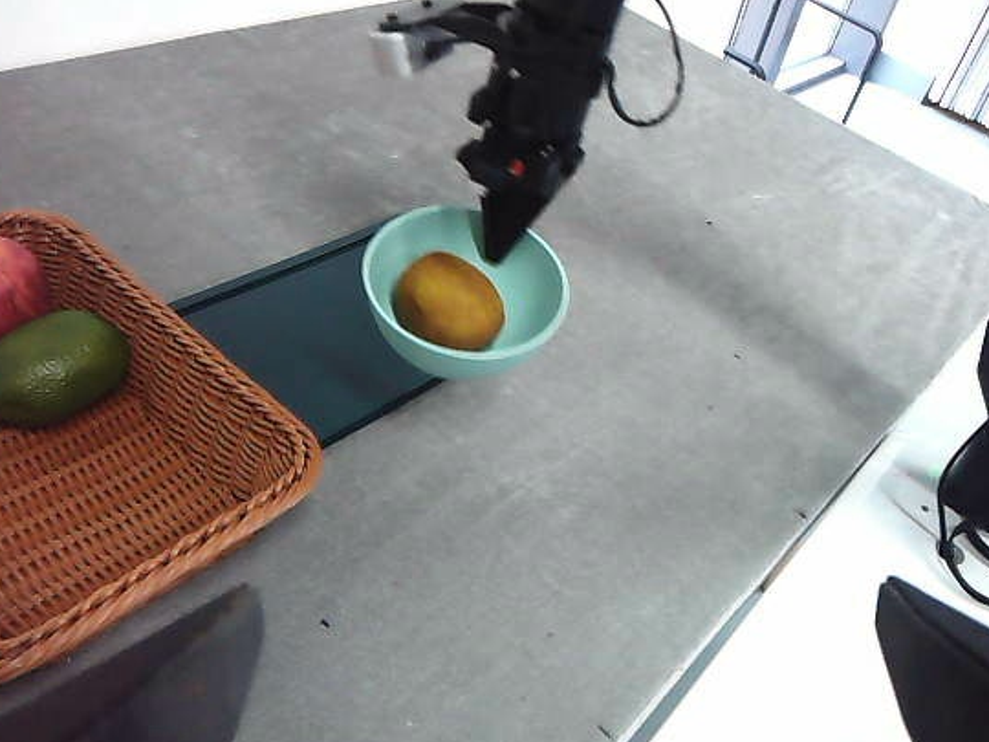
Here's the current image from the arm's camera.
Lining my fingers up with the green fruit at x=65, y=358 takes a sideways move of 28.0 cm left.
Measured from the camera, the green fruit at x=65, y=358 is 45.8 cm away.
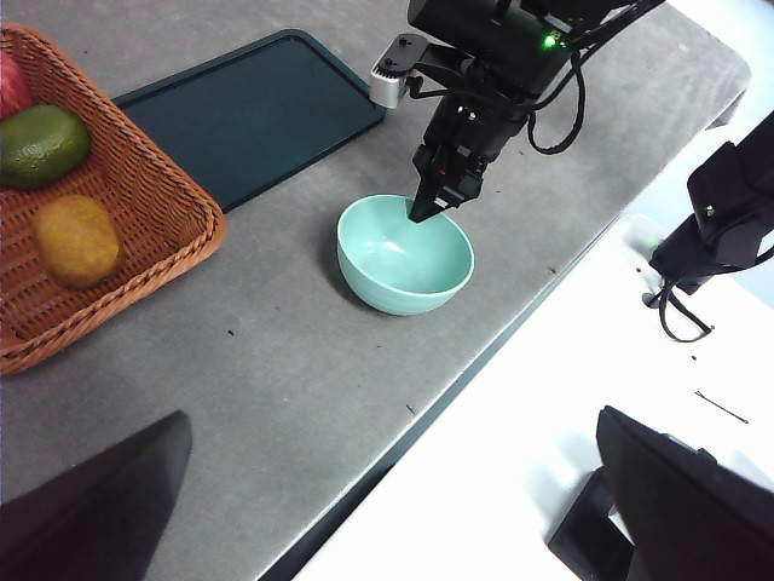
Lining my fingers up with the green fruit at x=44, y=139 takes a sideways move of 27.4 cm left.
Measured from the camera, the green fruit at x=44, y=139 is 42.7 cm away.
